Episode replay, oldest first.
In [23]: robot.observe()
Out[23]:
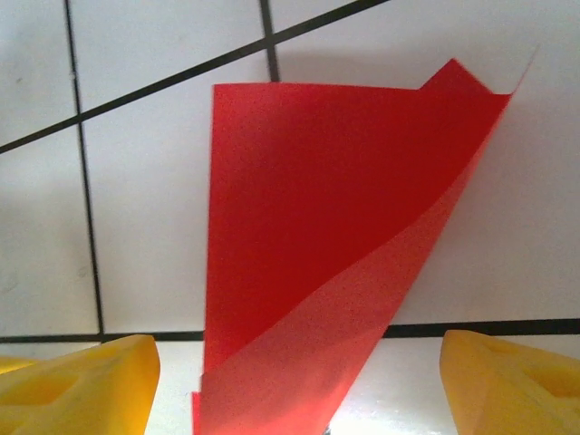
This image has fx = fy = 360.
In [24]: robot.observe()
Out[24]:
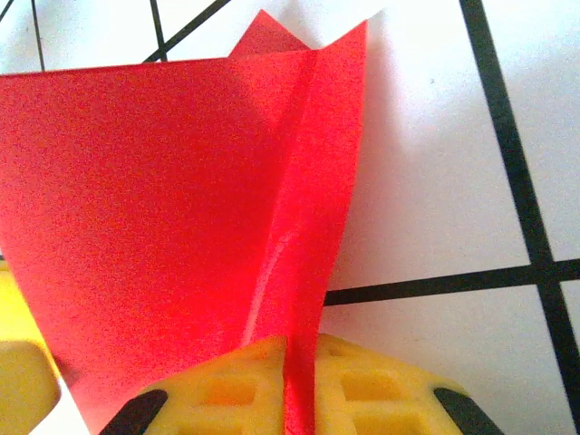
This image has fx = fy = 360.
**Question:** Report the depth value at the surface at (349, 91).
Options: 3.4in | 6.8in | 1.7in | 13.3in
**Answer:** 3.4in

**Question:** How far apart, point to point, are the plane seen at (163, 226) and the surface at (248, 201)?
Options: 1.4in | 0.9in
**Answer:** 0.9in

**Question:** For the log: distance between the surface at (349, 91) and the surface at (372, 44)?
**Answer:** 0.5in.

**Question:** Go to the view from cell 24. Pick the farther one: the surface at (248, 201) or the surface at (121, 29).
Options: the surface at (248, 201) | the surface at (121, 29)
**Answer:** the surface at (121, 29)

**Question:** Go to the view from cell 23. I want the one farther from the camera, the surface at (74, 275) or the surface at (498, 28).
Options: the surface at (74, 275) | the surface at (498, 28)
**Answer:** the surface at (74, 275)

